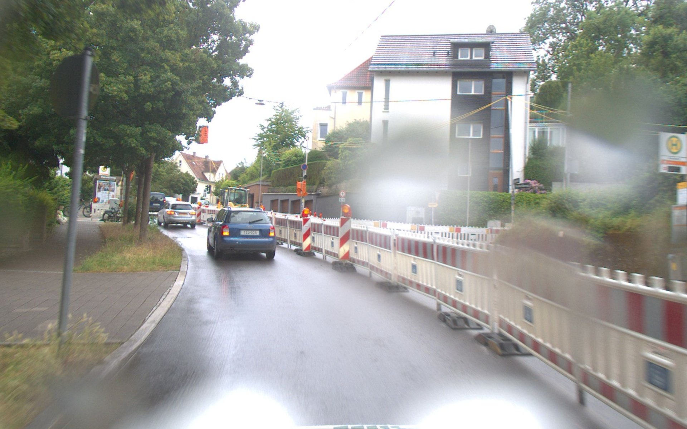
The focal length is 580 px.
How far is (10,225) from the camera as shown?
1446 cm

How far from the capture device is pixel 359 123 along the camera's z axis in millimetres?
53972

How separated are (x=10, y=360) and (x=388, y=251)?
23.9 feet

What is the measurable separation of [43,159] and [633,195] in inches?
787

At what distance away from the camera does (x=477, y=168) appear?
38.1m

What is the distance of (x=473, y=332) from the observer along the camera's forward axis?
719cm

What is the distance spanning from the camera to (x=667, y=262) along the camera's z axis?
14.7 m

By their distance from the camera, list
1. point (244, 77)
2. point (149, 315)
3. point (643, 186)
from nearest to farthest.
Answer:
point (149, 315) < point (643, 186) < point (244, 77)

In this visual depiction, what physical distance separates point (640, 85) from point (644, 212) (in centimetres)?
2680

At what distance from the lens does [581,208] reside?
60.2 ft

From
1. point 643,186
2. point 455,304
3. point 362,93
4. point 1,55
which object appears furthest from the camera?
point 362,93

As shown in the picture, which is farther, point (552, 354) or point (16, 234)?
point (16, 234)

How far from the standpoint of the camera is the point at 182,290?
10.3m

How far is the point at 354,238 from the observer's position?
14.6 m

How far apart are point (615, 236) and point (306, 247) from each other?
30.4ft

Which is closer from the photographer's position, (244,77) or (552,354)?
(552,354)

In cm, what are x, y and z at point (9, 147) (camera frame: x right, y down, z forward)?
(-1027, -185, 1748)

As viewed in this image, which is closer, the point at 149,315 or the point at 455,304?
the point at 149,315

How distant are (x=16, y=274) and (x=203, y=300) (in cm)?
500

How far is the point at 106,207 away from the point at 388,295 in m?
29.7

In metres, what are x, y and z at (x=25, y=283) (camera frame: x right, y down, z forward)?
(-5.75, 1.23, 10.24)

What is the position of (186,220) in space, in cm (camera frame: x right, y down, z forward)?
(-911, 49, 3238)

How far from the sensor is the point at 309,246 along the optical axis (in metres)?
18.5
